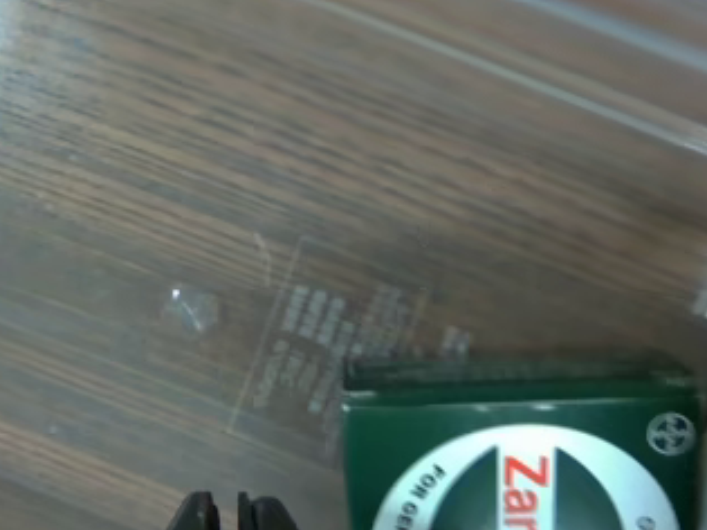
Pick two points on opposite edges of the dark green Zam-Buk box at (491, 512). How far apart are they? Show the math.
Real span ≈ 6.2 cm
Edge pixels: (351, 512), (692, 512)
Apparent span = 692 − 351 = 341 px
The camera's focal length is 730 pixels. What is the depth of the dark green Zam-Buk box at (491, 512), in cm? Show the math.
Depth = focal length × real span ÷ apparent span = 730 × 6.2 ÷ 341 = 13.3 cm
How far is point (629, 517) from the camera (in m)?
0.13
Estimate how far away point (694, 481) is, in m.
0.13
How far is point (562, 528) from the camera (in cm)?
13.3
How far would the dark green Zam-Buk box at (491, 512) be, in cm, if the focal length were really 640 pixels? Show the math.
Depth = focal length × real span ÷ apparent span = 640 × 6.2 ÷ 341 = 11.6 cm
